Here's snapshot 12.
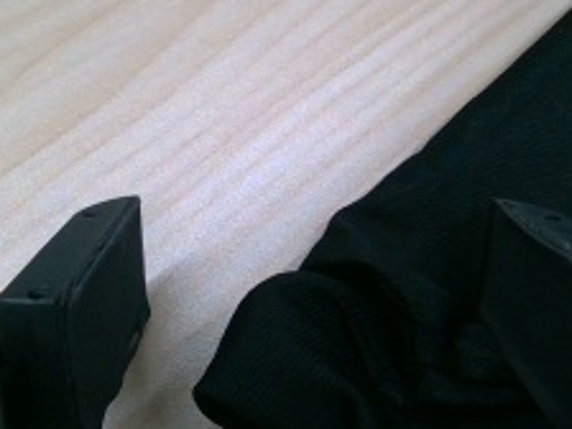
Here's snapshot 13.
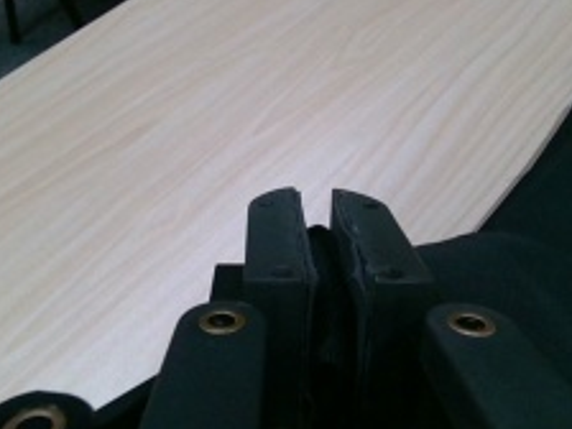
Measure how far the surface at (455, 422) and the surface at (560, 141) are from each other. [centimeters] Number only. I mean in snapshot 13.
28.8

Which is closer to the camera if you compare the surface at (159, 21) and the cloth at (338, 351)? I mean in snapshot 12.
cloth at (338, 351)

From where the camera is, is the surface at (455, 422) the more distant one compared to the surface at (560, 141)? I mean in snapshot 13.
No.

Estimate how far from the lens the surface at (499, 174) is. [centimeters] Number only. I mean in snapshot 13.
30.4

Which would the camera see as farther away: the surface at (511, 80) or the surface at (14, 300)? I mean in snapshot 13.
surface at (511, 80)

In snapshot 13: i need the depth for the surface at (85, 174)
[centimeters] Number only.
32.1

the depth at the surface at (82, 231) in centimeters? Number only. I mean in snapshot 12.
8.1

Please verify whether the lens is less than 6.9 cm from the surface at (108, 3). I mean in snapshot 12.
No.

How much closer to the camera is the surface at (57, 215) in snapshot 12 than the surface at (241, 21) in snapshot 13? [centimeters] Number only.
27.8

